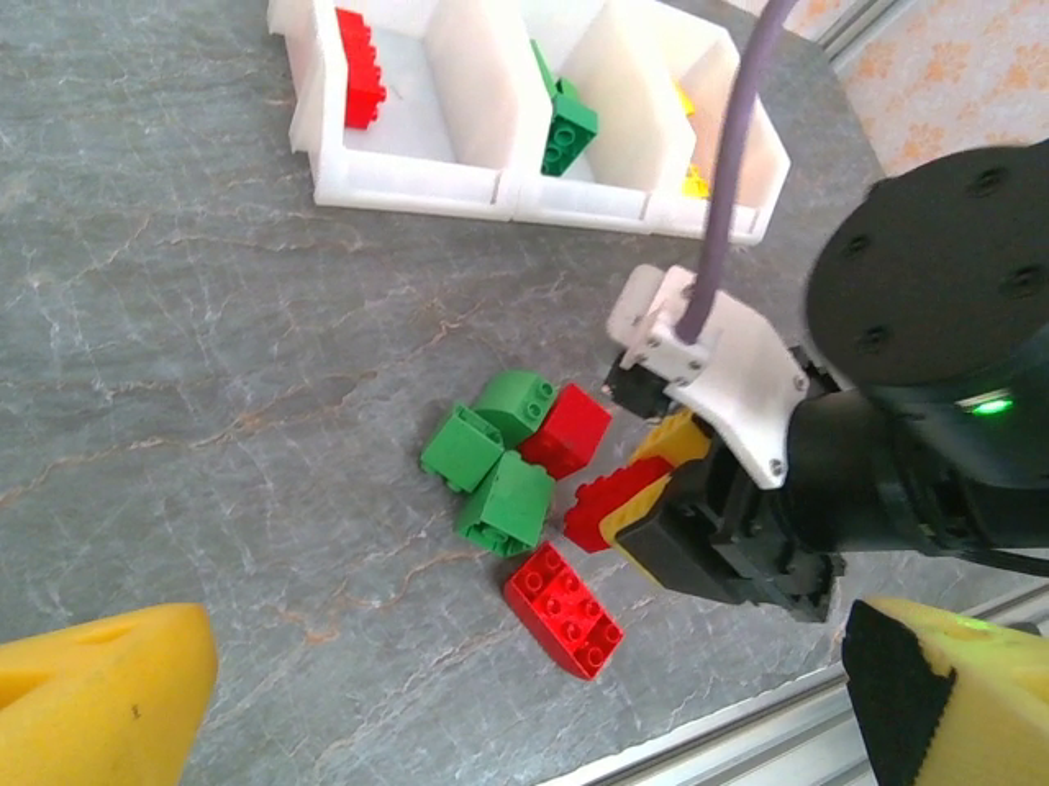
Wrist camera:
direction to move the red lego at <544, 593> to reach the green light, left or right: right
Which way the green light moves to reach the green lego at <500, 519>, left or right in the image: left.
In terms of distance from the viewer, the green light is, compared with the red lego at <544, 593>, closer.
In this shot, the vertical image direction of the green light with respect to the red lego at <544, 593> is up.
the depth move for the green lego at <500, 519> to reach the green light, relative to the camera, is closer
